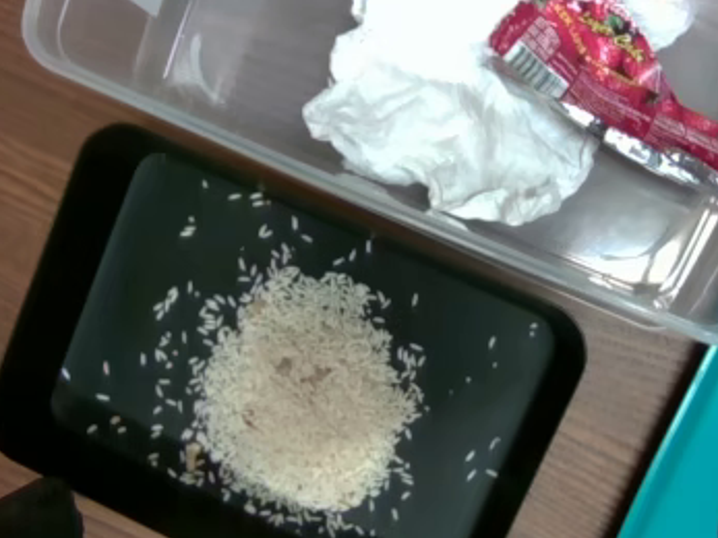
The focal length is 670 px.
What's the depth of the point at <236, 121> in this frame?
About 14.6 inches.
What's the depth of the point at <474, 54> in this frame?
About 12.8 inches.
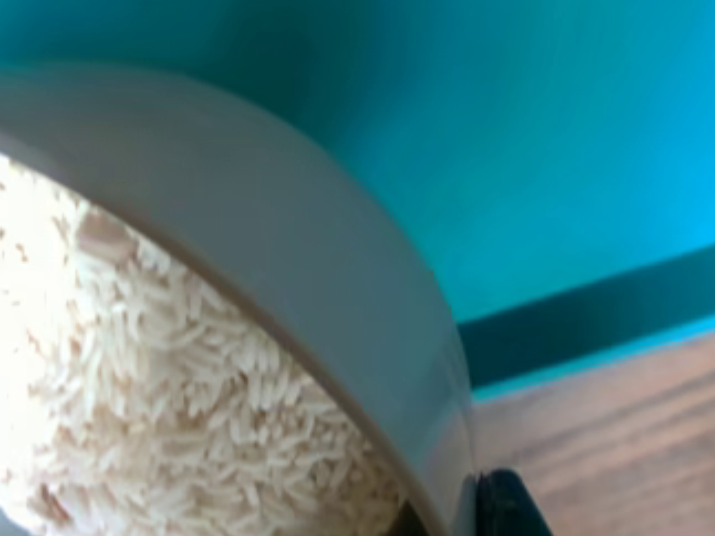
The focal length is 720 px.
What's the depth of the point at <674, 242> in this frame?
About 6.6 inches.
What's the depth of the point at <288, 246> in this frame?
About 3.0 inches.
